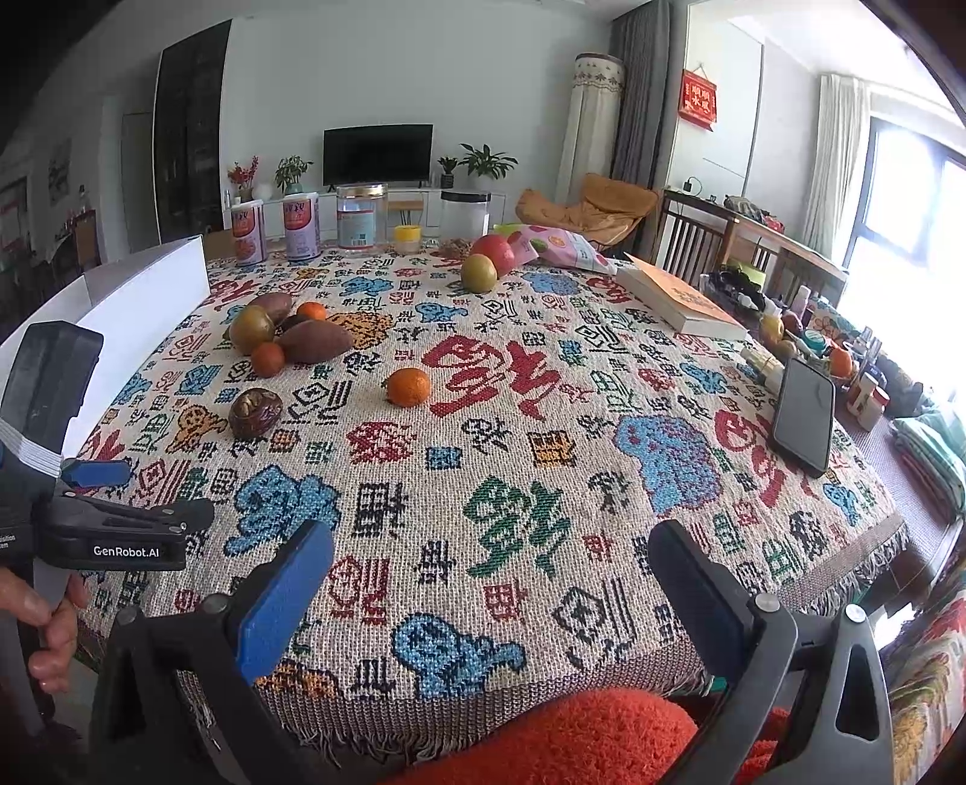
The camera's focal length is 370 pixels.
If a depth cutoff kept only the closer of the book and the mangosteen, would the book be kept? No
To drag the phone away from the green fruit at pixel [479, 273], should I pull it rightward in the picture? Yes
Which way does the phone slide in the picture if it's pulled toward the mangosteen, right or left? Left
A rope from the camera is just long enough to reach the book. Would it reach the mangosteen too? Yes
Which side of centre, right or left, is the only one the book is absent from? Left
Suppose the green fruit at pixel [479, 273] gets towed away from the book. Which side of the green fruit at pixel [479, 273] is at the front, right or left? Left
